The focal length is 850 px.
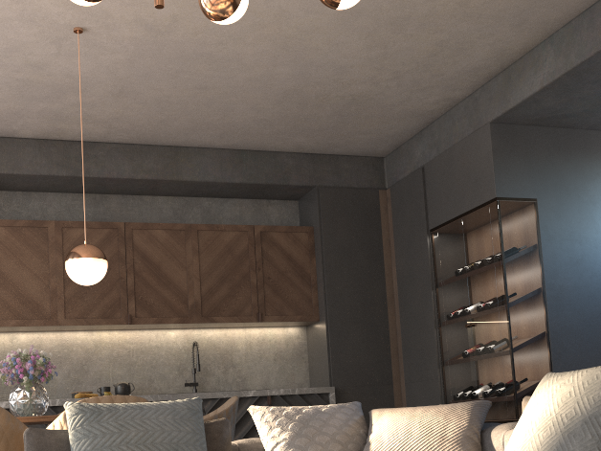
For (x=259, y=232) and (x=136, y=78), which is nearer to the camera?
(x=136, y=78)

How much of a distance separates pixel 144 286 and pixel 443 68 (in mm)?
2960

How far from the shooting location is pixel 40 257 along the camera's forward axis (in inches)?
269

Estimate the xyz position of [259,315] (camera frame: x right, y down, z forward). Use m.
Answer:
(-0.35, 0.78, 7.31)

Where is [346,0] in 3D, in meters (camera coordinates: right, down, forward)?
(0.16, -0.77, 3.06)

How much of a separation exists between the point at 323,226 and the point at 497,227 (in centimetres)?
183

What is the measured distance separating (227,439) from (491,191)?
3.63 m

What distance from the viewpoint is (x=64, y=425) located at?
3.87 metres

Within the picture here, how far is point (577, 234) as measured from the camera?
6.39 metres

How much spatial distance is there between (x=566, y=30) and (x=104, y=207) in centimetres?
403

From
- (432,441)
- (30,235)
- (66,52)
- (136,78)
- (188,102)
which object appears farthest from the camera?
(30,235)

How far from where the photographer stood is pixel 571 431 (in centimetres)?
231

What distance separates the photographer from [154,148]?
23.7 ft

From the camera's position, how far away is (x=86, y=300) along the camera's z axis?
686 centimetres

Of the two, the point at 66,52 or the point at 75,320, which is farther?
the point at 75,320

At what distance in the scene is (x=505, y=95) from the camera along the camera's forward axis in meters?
6.16

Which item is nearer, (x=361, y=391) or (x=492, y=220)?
(x=492, y=220)

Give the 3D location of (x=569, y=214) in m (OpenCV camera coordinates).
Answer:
(2.02, -0.08, 6.41)

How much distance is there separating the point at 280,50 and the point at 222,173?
194 centimetres

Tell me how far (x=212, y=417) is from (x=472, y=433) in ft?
5.98

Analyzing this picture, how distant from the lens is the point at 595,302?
6.31m

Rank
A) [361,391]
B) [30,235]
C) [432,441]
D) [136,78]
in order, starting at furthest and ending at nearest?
[361,391] > [30,235] > [136,78] > [432,441]

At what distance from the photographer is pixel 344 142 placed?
295 inches
